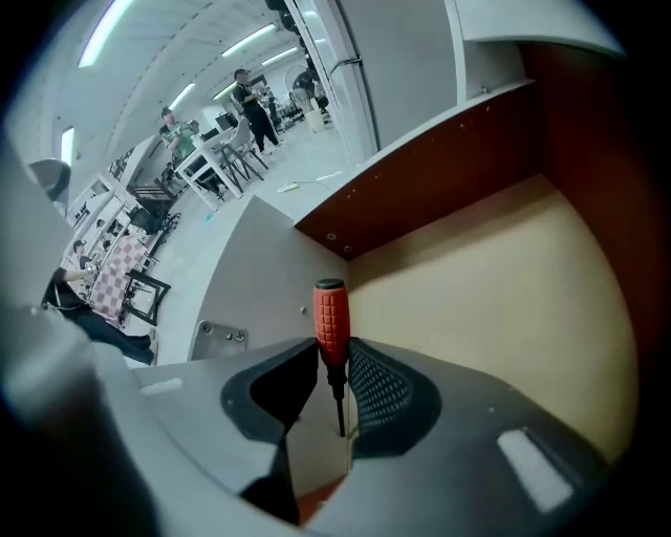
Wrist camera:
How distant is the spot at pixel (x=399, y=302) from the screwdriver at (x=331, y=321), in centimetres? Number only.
11.3
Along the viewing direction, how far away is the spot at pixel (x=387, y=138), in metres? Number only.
0.385
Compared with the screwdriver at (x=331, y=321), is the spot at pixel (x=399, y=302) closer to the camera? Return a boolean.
False
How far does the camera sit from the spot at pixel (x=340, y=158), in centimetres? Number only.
140.0
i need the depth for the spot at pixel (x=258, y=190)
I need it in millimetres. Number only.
1680
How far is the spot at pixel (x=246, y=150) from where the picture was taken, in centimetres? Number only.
154.8
